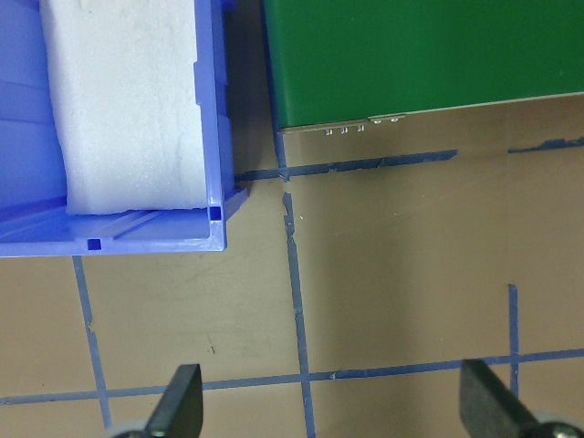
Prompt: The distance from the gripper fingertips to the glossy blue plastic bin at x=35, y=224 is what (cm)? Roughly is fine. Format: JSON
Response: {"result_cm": 33}

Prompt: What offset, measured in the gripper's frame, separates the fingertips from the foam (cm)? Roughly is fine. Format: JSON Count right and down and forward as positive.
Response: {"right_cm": -17, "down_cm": -18, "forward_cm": 25}

